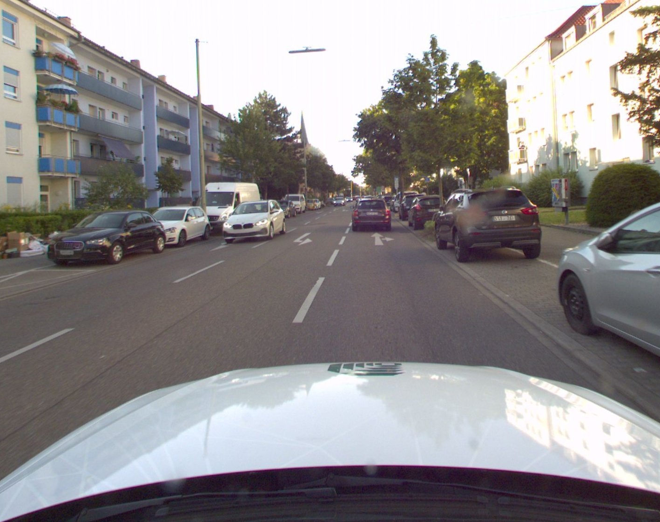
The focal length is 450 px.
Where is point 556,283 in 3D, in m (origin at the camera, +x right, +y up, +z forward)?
(2.66, -0.25, 5.20)

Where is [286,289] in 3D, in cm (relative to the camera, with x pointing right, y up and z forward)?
(-69, -43, 761)

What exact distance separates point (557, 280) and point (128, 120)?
130 ft

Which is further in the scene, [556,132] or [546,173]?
[556,132]

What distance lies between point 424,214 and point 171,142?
32.3 metres

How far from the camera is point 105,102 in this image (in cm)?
3382

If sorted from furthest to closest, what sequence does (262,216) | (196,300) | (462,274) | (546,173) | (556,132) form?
(556,132)
(546,173)
(262,216)
(462,274)
(196,300)

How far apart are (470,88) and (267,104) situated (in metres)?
46.3

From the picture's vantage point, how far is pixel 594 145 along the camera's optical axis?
2620cm

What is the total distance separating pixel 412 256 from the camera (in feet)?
36.5

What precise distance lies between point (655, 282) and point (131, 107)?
3938 centimetres

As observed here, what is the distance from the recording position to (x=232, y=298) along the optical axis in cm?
706

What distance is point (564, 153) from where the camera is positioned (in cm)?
3035

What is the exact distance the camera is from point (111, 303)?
287 inches

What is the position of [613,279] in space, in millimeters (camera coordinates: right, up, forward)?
(2550, -163, 3958)

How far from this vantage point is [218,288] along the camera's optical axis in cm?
788

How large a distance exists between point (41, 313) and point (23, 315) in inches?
9.2

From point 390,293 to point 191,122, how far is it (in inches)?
1903

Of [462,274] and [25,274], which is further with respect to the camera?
[25,274]

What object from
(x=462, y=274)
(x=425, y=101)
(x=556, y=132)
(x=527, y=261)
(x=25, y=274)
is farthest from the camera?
(x=556, y=132)

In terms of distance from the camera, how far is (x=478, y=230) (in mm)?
9173

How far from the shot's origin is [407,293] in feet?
23.0
